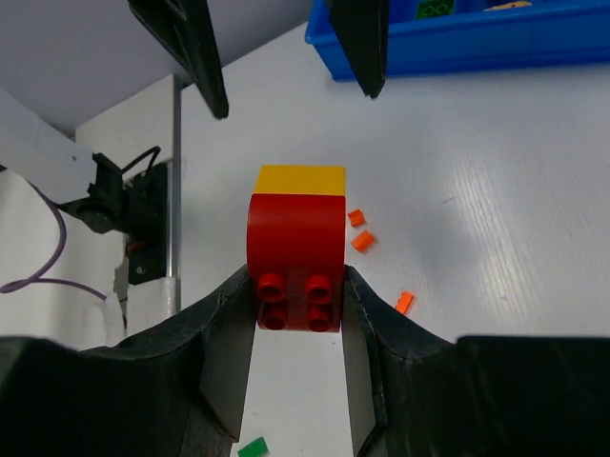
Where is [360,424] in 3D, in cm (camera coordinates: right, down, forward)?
(1.1, 4.3, 8.2)

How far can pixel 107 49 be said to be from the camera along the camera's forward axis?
64.5 centimetres

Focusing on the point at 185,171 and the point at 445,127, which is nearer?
the point at 445,127

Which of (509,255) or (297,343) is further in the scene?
(297,343)

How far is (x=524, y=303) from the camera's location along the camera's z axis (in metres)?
0.347

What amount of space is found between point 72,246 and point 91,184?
0.301 metres

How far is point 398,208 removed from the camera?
0.432 metres

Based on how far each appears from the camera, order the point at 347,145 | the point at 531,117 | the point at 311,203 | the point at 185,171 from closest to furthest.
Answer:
the point at 311,203 < the point at 531,117 < the point at 347,145 < the point at 185,171

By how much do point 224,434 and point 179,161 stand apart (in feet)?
1.961

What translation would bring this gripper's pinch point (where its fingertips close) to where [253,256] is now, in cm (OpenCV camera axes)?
(-1.4, -0.9, -2.7)

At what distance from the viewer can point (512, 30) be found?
1.217ft

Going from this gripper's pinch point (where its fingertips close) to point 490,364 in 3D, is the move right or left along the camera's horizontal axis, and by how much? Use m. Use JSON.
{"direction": "right", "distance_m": 0.021}

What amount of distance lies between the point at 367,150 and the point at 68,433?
46.0 centimetres

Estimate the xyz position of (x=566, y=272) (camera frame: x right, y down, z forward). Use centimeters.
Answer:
(23.3, 4.3, 34.0)

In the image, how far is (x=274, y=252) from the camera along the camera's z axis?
12.2cm

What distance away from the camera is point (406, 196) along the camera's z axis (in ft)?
1.416

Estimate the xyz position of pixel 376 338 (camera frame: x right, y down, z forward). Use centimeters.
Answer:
(1.3, 2.3, 7.7)

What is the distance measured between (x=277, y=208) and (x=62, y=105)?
82.5 cm

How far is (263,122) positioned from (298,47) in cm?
13.7

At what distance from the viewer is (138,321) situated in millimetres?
550

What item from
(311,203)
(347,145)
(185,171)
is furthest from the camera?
(185,171)

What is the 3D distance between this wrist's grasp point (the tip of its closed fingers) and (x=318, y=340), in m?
0.296

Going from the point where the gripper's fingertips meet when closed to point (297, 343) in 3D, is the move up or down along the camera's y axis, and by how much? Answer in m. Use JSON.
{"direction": "down", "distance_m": 0.117}

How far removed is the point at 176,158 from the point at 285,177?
0.552 metres

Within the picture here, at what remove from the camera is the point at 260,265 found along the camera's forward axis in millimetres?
124

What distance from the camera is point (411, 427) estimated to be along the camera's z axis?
5.2 cm

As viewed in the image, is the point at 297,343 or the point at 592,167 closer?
the point at 592,167
